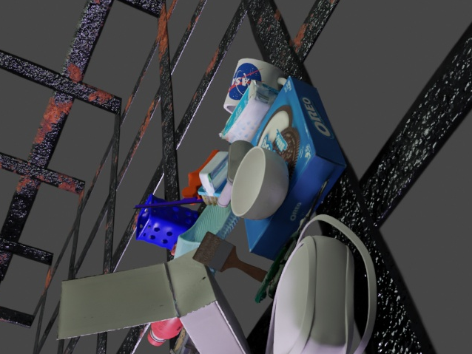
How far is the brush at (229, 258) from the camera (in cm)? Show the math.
Edges: (199, 244), (265, 277)
Real size across the line of sight ≈ 10.6 cm
Apparent size = √((265 − 199)² + (277 − 244)²) = 74 px
Focal length ≈ 680 px
Depth = focal length × real size / apparent size = 680 × 10.6 / 74 = 97.4 cm
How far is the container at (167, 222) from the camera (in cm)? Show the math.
Edges: (136, 205), (194, 223)
Real size across the line of sight ≈ 13.3 cm
Apparent size = √((194 − 136)² + (223 − 205)²) = 61 px
Depth = focal length × real size / apparent size = 680 × 13.3 / 61 = 148.3 cm
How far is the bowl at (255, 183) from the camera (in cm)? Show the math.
Edges: (258, 146), (258, 220)
Real size across the line of sight ≈ 10.5 cm
Apparent size = 220 − 146 = 74 px
Depth = focal length × real size / apparent size = 680 × 10.5 / 74 = 96.5 cm
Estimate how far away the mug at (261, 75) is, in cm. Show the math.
Edges: (249, 58), (230, 114)
Real size across the line of sight ≈ 10.9 cm
Apparent size = √((249 − 230)² + (114 − 58)²) = 59 px
Depth = focal length × real size / apparent size = 680 × 10.9 / 59 = 125.6 cm
